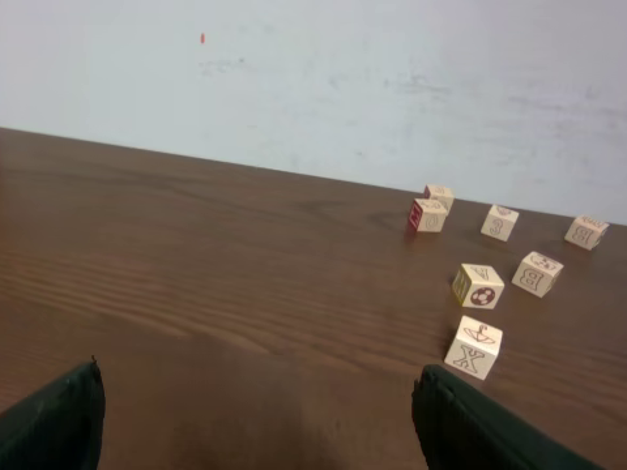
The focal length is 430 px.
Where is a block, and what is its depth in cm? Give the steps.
Position in the image: (476, 345)
Edges: (465, 371), (485, 324)
Apparent span = sqrt((485 - 465)**2 + (371 - 324)**2) = 51 px
Real span ~ 3.8 cm
Depth = focal length * real span / apparent span = 430 * 3.8 / 51 = 32.0 cm
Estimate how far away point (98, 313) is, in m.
0.34
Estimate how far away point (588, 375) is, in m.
0.33
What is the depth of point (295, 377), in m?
0.31
